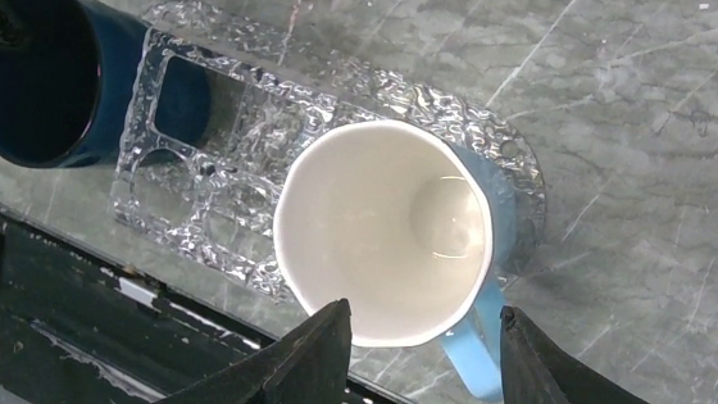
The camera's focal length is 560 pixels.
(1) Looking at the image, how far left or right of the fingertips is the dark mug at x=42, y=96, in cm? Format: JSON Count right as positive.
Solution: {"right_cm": -22.0}
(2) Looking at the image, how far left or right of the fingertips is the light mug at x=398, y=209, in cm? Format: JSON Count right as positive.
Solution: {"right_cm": -1.8}
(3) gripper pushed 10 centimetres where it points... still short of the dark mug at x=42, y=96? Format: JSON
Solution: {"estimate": true}
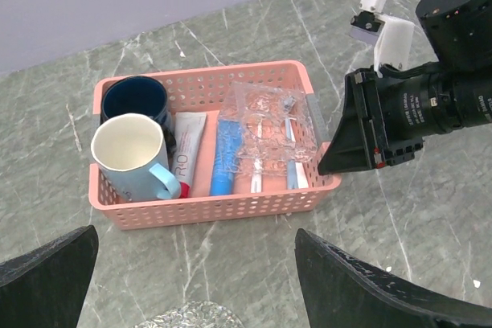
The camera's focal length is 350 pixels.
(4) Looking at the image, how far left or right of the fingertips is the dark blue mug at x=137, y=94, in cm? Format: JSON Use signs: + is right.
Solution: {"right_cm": -9.8}
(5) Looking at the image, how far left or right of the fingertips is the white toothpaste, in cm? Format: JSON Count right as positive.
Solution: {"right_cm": -2.8}
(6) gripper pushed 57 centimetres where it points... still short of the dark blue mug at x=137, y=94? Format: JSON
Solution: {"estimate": false}
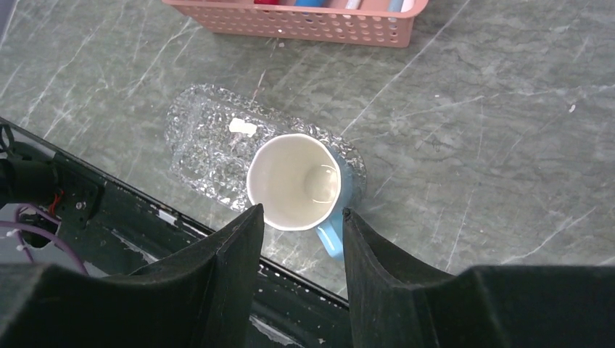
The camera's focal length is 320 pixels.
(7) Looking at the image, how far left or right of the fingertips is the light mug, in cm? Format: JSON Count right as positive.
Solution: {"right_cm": -1.0}
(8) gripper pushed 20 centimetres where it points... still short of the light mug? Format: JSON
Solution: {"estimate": false}
